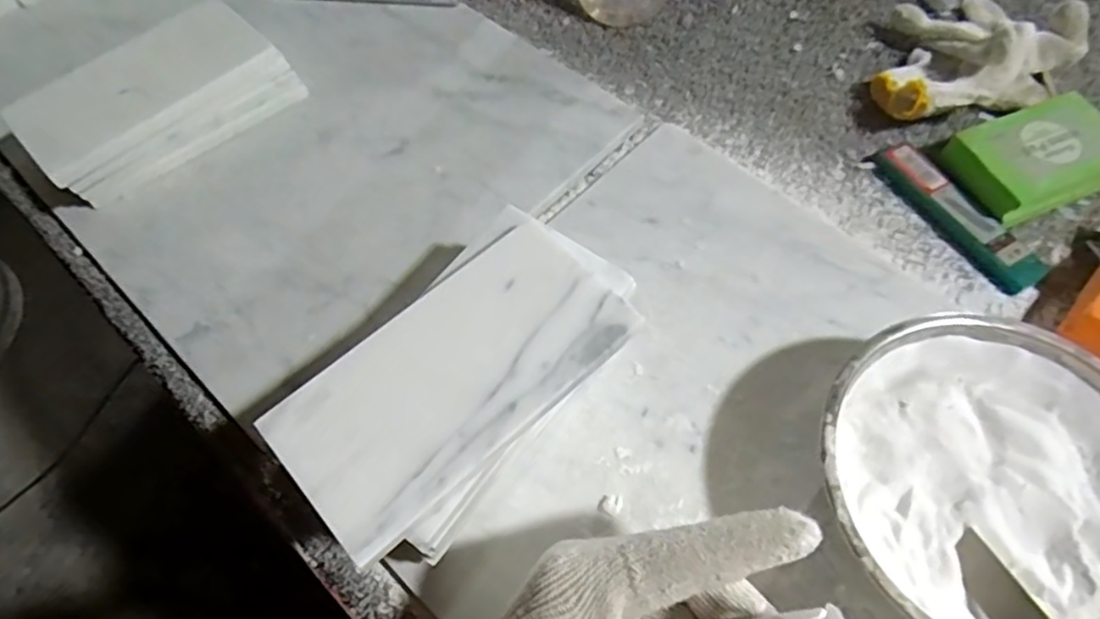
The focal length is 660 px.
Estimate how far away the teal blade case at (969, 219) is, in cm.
39.2
